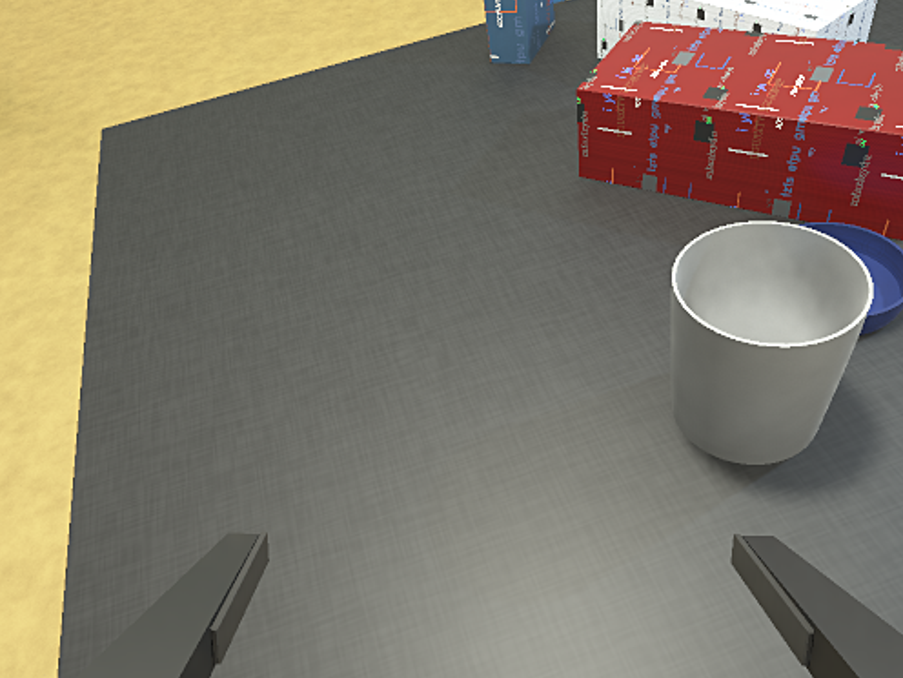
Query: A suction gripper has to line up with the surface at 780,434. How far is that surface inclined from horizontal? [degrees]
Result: 86
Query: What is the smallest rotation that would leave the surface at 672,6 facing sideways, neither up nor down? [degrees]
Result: 0
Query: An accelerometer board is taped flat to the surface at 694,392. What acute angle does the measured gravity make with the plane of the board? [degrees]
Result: 3
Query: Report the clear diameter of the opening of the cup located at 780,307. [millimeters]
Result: 94
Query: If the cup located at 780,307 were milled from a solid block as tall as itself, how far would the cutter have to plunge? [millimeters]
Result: 100
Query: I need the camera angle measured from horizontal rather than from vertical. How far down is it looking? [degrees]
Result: 45
